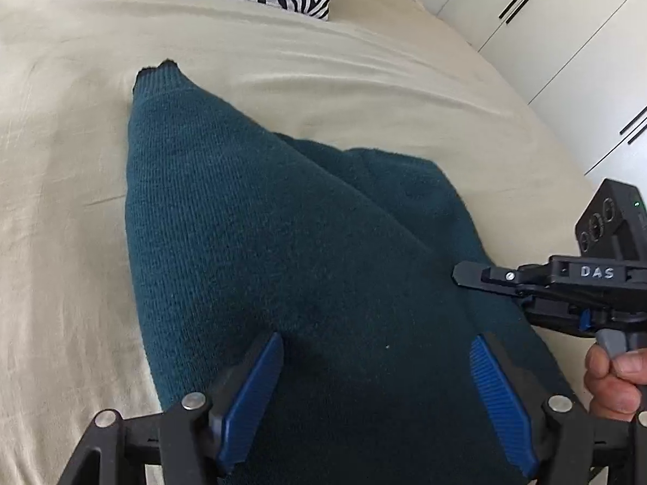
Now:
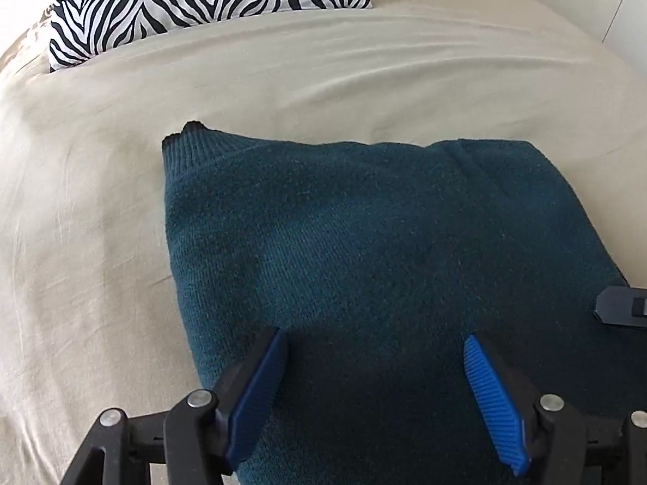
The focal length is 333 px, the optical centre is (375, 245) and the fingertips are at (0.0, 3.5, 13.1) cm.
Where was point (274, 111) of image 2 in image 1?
[223, 86]
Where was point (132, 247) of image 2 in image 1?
[74, 166]
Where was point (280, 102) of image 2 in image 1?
[229, 80]
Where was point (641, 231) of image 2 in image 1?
[519, 256]
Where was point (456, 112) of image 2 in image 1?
[374, 128]
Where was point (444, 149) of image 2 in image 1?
[359, 155]
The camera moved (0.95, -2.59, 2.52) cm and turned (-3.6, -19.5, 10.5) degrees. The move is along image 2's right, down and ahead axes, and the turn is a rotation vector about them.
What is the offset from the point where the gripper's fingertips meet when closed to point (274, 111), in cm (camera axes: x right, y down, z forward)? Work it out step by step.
Match in image 1: (223, 86)
Lens distortion: too large to triangulate
Depth ≈ 21.6 cm
Right of the camera ≈ -7.3 cm
Down from the camera ≈ -9.6 cm
Offset = (right, down, depth) − fingertips = (-7.3, -9.6, 21.6) − (0.0, 3.5, 13.1) = (-7.3, -13.1, 8.5) cm
Would the fingertips close on that exact spot? no
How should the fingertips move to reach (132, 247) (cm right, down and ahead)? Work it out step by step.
Match in image 1: (74, 166)
Lens distortion: too large to triangulate
Depth ≈ 14.0 cm
Right of the camera ≈ -12.8 cm
Down from the camera ≈ 0.1 cm
Offset = (right, down, depth) − fingertips = (-12.8, 0.1, 14.0) − (0.0, 3.5, 13.1) = (-12.8, -3.4, 0.9) cm
Would the fingertips close on that exact spot? no
